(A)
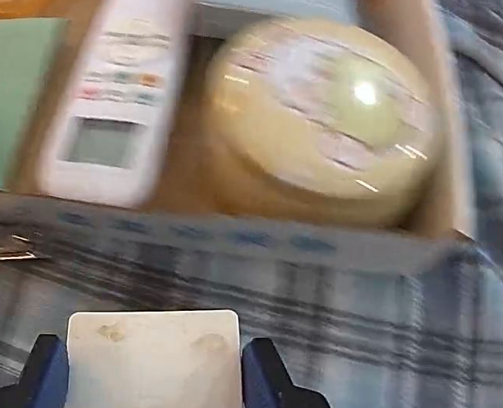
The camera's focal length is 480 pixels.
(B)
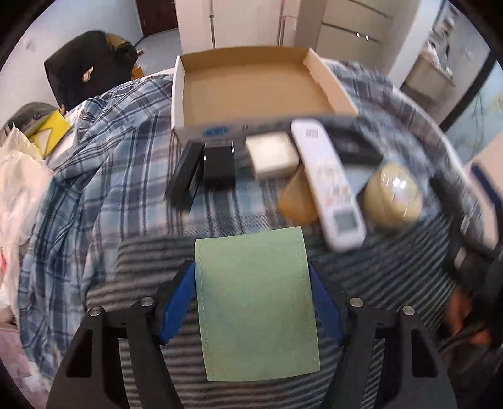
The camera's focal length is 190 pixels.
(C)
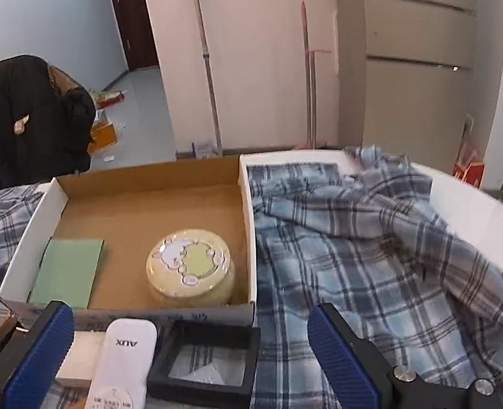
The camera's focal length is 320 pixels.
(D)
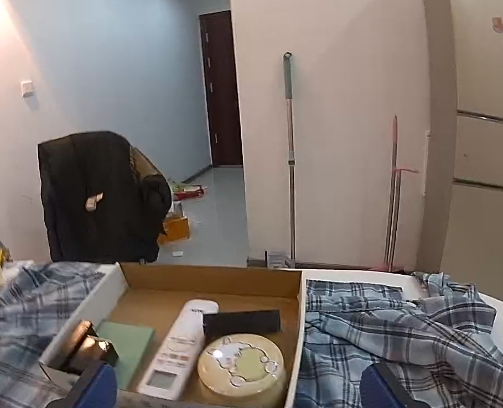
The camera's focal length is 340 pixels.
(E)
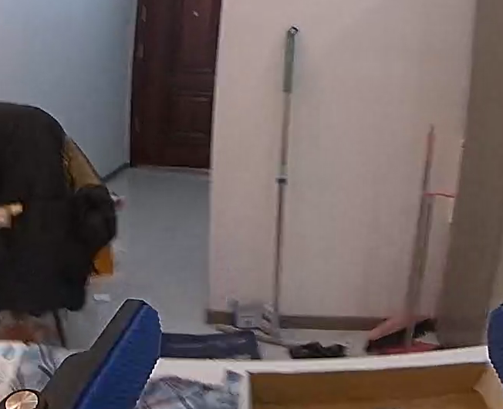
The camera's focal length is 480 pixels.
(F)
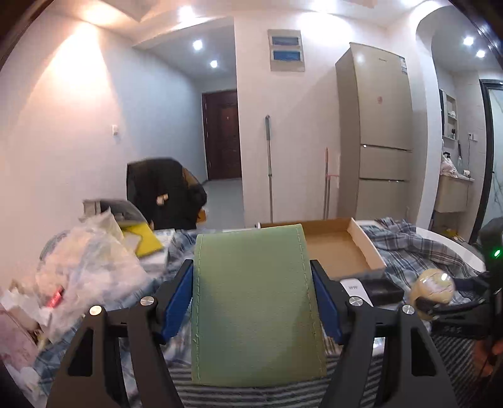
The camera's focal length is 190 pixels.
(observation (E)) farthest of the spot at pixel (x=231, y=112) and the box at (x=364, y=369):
the spot at pixel (x=231, y=112)
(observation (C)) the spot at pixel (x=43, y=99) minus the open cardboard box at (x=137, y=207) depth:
0.818 m
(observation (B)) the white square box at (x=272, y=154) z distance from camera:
0.197 m
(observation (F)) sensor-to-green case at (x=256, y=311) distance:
0.089 m
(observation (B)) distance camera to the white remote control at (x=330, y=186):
0.169 m
